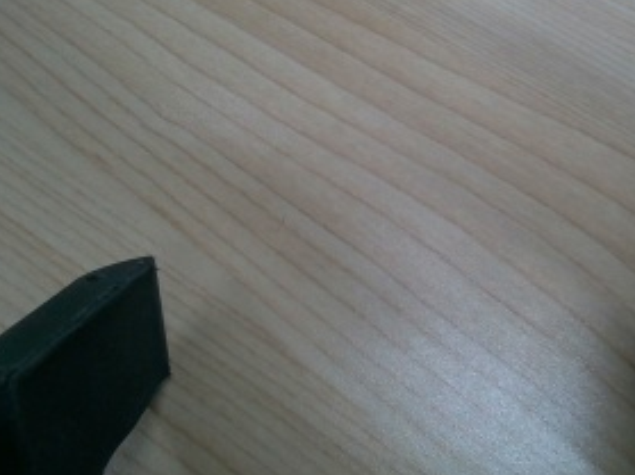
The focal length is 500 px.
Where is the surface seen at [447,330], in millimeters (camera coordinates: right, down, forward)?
(27, 19, 99)

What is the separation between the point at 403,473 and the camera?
88mm

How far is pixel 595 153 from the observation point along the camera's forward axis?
0.115 m

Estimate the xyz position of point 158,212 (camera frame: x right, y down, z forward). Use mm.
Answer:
(-36, -6, 117)

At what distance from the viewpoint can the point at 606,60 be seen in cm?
12.8

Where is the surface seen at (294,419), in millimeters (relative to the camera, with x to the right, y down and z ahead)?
(-4, 35, 94)

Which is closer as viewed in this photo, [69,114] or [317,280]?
[317,280]

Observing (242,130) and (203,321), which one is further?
(242,130)

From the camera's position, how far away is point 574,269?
102mm

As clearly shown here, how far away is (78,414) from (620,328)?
0.322 ft

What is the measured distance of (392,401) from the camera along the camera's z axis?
9.3 centimetres

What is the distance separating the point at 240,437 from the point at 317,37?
0.105 meters

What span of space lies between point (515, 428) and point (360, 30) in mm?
109

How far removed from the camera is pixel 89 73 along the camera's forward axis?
13.8 centimetres

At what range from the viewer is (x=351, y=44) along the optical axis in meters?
0.137

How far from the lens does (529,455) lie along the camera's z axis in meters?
0.087

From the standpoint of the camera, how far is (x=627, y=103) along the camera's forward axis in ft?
0.397

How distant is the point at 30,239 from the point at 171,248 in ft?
0.105

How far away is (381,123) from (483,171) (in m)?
0.028

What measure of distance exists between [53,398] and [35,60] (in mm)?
112

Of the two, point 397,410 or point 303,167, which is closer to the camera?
point 397,410
